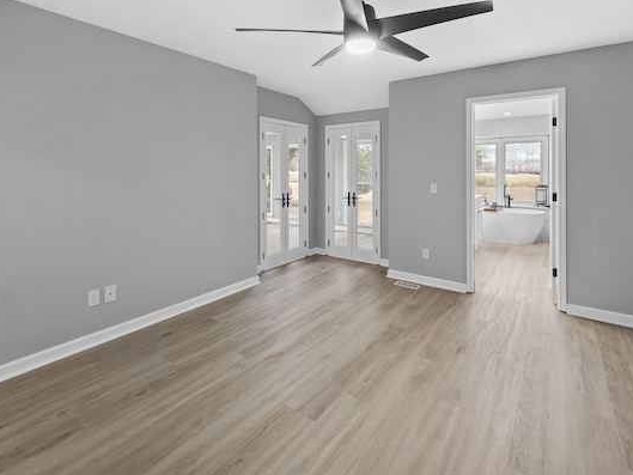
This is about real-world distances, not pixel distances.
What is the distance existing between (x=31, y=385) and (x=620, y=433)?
12.0 feet

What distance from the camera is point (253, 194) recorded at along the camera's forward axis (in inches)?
178

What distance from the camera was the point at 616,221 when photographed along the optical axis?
312 cm

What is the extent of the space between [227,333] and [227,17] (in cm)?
264

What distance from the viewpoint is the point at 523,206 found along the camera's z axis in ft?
23.9

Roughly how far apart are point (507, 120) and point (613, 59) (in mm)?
4450

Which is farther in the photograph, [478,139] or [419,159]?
[478,139]

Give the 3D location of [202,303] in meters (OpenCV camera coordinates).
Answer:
(-1.24, 0.72, 3.97)

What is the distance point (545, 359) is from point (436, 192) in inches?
90.1

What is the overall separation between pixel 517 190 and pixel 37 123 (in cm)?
795

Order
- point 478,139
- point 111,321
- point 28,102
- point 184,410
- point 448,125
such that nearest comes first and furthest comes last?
1. point 184,410
2. point 28,102
3. point 111,321
4. point 448,125
5. point 478,139

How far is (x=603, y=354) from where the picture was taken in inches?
103

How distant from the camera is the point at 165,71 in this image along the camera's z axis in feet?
11.5

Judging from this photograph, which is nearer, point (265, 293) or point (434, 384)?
point (434, 384)

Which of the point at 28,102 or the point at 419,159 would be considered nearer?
the point at 28,102

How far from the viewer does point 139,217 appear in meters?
3.40

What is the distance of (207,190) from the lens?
157 inches

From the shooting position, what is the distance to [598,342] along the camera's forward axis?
2.80m

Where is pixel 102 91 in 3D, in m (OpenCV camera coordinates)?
(-1.78, -1.23, 3.05)

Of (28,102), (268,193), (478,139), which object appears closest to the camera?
(28,102)

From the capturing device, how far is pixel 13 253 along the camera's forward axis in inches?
105

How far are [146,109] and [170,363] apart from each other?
7.49 ft

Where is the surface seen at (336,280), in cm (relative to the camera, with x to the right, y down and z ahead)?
(29, 58, 475)
